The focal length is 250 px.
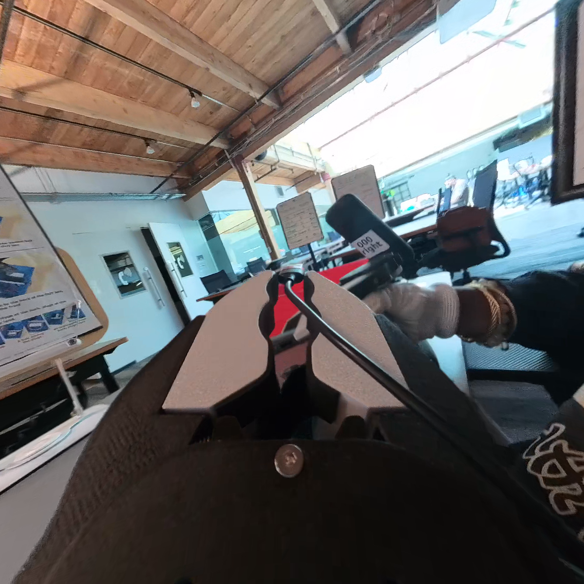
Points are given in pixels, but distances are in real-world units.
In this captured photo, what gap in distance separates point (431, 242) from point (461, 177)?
148.25 inches

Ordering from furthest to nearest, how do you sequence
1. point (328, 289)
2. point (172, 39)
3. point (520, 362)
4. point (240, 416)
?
point (172, 39) > point (520, 362) > point (328, 289) > point (240, 416)

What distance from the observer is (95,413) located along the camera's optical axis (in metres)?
0.51

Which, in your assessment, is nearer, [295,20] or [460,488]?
[460,488]

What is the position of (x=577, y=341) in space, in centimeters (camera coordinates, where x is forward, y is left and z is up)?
(25.2, -29.3, -5.0)

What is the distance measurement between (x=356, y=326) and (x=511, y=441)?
1.16m

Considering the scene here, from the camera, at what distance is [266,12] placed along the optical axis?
2.74 m

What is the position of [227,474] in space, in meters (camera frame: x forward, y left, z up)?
(0.047, 0.012, -0.035)

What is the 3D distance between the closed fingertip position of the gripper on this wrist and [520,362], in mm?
345

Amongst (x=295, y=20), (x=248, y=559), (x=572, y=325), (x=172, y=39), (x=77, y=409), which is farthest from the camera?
(x=295, y=20)

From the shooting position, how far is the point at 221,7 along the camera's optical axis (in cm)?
252.2

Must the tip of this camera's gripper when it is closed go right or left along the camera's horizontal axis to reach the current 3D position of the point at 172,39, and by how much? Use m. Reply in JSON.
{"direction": "left", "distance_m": 1.175}

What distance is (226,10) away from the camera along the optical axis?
101.18 inches

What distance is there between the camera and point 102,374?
5.755 ft

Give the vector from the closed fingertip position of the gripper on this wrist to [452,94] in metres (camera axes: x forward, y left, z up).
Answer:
(4.222, -2.859, 3.510)

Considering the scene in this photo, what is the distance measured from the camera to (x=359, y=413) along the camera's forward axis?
63 mm

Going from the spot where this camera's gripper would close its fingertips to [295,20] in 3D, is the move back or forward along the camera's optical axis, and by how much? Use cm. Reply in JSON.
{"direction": "forward", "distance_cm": 280.5}

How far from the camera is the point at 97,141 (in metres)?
3.74

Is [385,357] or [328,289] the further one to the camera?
[328,289]

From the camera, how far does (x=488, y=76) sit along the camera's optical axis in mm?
4106

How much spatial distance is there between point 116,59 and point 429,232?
3.68 meters

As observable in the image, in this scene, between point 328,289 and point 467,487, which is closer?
point 467,487

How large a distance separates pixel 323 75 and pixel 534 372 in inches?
190.88

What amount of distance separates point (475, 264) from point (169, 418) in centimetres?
224.0

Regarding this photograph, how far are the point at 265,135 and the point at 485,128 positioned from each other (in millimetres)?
3969

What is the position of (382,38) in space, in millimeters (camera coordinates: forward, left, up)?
(3235, -1199, 3352)

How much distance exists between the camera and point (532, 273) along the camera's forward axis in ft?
0.94
